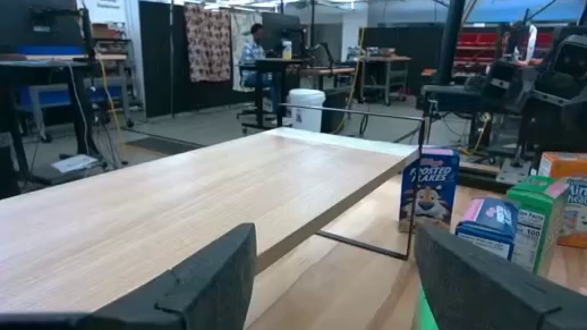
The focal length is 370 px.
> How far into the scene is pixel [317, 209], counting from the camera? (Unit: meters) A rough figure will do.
Estimated at 0.25 m.
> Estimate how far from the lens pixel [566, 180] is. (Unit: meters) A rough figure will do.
It's 0.47 m away.
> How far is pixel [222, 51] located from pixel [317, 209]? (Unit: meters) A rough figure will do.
Close to 5.78 m.
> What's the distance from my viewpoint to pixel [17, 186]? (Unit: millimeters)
Its depth is about 2136 mm.
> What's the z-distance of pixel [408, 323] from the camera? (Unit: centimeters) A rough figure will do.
Pixel [408, 323] sits about 35 cm away.
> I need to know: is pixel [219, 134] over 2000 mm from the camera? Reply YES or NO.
YES
